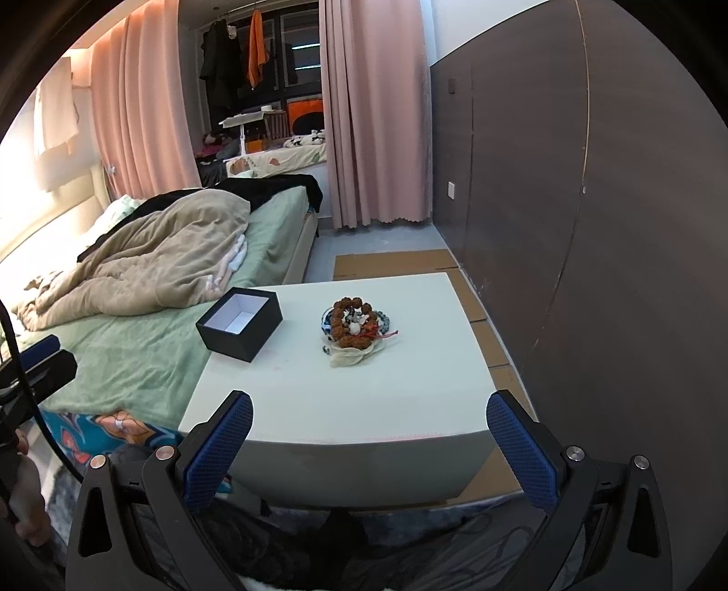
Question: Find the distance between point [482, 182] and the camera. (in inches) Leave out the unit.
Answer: 40.0

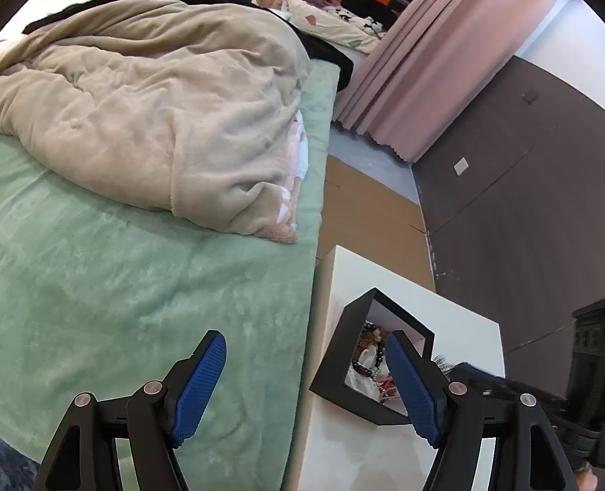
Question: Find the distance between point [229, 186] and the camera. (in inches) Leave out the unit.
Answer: 10.6

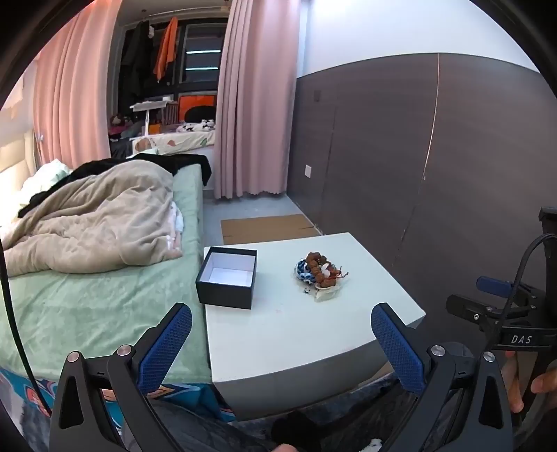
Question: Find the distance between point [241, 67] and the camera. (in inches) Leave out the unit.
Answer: 49.0

